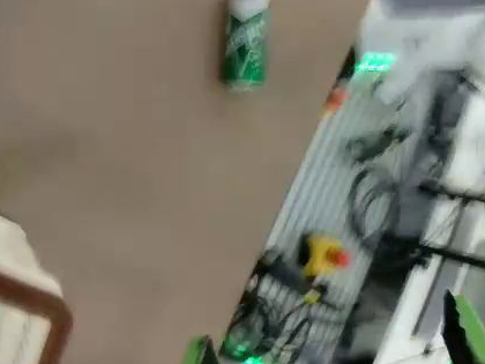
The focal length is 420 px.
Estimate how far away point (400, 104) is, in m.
1.05
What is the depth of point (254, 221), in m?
0.60
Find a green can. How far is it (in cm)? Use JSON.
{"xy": [248, 19], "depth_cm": 47.4}
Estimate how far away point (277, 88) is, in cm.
58.5
